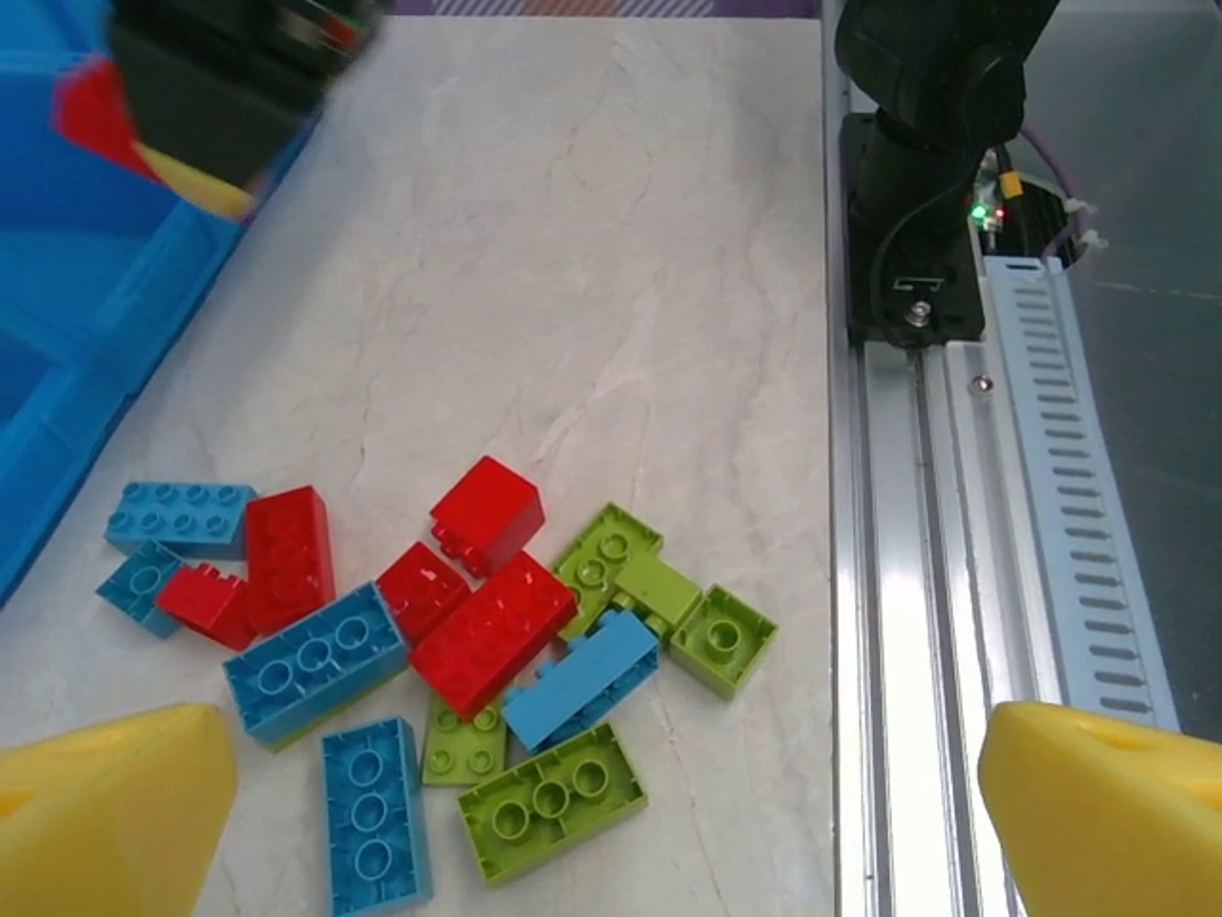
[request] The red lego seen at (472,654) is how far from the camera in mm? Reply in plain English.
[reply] Approximately 289 millimeters.
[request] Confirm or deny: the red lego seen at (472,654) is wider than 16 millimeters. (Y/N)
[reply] Y
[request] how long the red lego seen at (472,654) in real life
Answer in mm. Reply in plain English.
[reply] About 62 millimeters, I think.
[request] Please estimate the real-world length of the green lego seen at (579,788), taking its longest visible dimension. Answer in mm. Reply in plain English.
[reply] Estimated 64 millimeters.
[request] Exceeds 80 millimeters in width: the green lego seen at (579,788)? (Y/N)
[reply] N
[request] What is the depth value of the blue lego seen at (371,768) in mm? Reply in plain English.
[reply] That's 283 millimeters.
